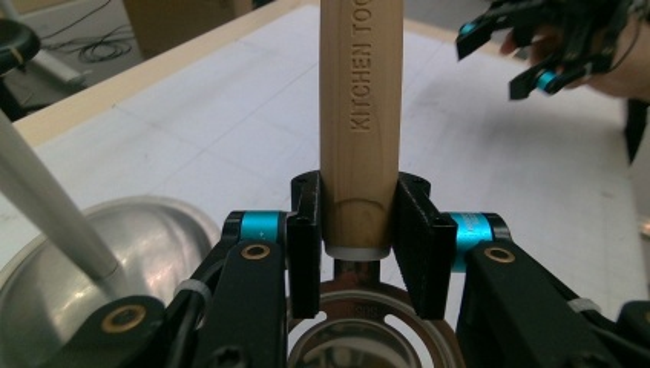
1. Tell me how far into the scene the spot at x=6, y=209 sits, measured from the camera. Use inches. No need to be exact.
10 in
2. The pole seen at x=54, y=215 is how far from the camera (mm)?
164 mm
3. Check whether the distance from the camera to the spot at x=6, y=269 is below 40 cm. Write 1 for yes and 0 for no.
1
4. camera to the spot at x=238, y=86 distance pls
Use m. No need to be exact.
0.40 m
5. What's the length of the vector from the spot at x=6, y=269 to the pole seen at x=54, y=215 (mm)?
99 mm
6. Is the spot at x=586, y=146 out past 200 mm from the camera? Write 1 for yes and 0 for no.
1
